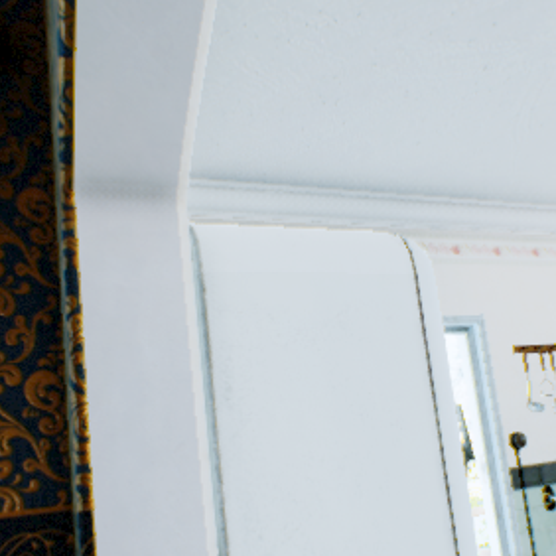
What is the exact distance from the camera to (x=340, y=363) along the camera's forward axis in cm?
176

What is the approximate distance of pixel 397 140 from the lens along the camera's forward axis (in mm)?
3969

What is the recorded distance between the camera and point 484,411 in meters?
4.60

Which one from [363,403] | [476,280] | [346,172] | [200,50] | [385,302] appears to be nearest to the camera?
[200,50]

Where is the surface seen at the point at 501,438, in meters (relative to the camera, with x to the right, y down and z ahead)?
(1.69, 1.21, 4.50)

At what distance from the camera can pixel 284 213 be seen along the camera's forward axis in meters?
4.46

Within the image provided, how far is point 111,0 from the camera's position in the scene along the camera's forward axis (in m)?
1.32

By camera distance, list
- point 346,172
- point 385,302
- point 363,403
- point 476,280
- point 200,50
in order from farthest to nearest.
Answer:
point 476,280 → point 346,172 → point 385,302 → point 363,403 → point 200,50

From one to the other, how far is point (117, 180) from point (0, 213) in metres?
0.50

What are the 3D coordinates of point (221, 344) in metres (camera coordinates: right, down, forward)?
(-0.14, 0.18, 1.67)

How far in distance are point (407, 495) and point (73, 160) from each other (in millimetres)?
1217

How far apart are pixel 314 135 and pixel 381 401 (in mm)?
2360

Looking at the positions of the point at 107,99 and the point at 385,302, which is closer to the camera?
the point at 107,99

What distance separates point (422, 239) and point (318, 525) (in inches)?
139

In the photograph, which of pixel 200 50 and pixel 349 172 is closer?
pixel 200 50

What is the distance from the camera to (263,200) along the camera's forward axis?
4400 millimetres

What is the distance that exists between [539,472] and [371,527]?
11.4 ft

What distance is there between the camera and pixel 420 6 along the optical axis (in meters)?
2.86

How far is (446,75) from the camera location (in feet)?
11.0

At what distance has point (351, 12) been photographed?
9.41 feet

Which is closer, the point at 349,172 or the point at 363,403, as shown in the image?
the point at 363,403

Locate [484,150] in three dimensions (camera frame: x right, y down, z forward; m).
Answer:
(1.37, -0.81, 4.19)

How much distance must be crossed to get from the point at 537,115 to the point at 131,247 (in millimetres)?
3072
